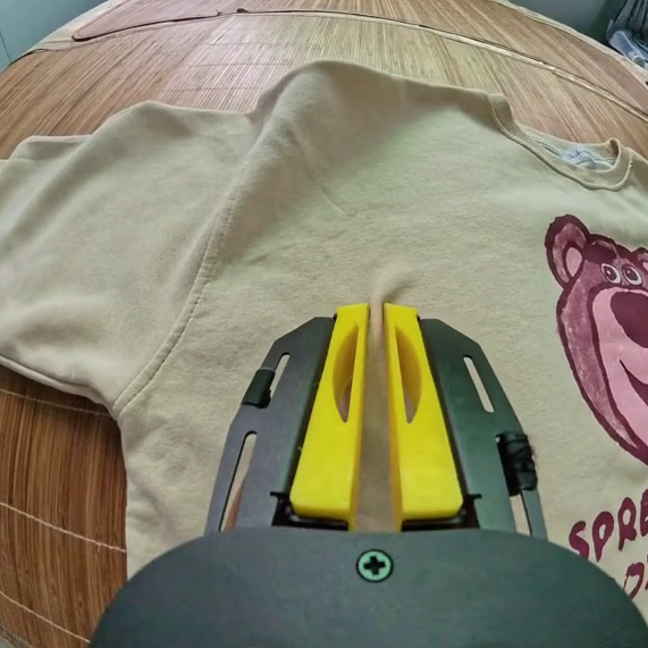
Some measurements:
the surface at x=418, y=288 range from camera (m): 0.179
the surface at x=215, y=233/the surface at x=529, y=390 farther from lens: surface at x=215, y=233
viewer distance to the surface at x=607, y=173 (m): 0.243
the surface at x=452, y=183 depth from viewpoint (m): 0.215
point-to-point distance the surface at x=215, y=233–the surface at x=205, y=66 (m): 0.274
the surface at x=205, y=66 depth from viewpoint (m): 0.291
